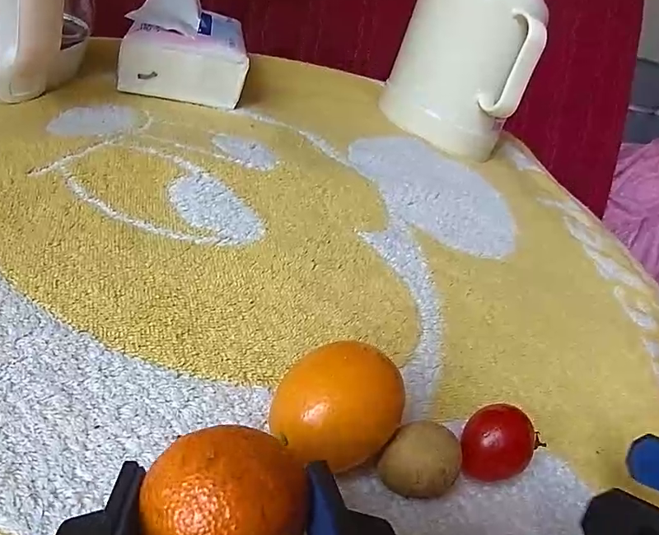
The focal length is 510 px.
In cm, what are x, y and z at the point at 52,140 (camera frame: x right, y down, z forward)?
(-15.1, -7.8, 25.0)

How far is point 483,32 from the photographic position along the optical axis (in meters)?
0.399

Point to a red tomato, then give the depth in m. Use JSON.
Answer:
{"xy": [498, 442], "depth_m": 0.160}

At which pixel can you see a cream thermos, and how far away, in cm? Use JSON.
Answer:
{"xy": [474, 33], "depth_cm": 40.2}

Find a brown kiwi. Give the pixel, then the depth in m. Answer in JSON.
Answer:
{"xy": [420, 458], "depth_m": 0.145}

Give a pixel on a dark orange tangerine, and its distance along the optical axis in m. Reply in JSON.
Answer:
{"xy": [222, 518], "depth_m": 0.087}

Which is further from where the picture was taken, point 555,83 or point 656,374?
point 555,83

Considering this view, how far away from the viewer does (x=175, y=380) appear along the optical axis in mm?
160

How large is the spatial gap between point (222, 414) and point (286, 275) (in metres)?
0.083

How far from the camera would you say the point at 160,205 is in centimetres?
23.6

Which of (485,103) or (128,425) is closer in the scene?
(128,425)

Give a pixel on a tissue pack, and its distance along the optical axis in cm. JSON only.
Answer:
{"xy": [185, 49], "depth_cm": 32.9}

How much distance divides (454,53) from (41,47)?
33.1cm

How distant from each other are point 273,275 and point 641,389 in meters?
0.237

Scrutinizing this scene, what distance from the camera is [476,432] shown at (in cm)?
16.4

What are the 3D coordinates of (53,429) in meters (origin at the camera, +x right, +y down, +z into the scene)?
(-0.081, 0.047, 0.129)

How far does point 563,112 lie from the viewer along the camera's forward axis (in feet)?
3.568

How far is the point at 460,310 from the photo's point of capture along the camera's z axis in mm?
253

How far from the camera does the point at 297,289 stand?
22.1cm

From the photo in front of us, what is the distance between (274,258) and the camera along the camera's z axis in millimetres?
232

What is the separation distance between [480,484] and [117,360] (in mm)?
138

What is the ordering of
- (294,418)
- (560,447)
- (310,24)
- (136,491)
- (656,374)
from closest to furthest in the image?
(136,491) → (294,418) → (560,447) → (656,374) → (310,24)
